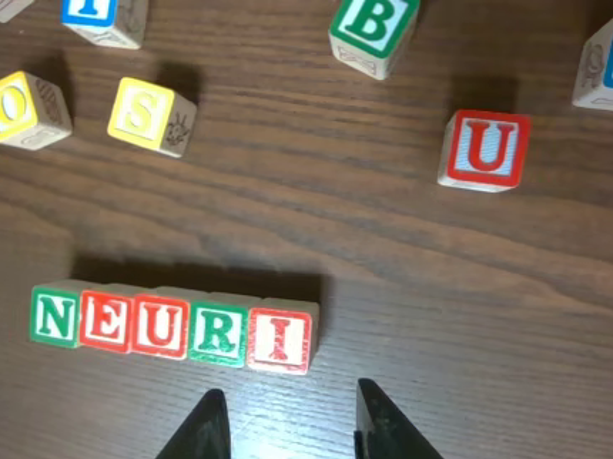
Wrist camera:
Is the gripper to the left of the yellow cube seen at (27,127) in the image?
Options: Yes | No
No

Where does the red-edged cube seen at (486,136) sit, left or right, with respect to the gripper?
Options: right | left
right

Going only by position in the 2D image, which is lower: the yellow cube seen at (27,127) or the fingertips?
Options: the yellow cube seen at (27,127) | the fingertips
the fingertips

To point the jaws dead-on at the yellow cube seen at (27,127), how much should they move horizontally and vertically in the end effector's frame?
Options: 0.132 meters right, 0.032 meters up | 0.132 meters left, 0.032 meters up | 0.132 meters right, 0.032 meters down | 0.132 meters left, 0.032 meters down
0.132 meters left, 0.032 meters up

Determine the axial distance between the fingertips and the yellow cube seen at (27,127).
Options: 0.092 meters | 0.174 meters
0.174 meters

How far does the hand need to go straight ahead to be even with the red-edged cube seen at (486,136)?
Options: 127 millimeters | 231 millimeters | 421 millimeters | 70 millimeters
127 millimeters

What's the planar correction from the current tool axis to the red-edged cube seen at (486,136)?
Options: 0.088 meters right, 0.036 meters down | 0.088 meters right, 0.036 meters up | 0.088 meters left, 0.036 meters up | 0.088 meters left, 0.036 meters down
0.088 meters right, 0.036 meters up

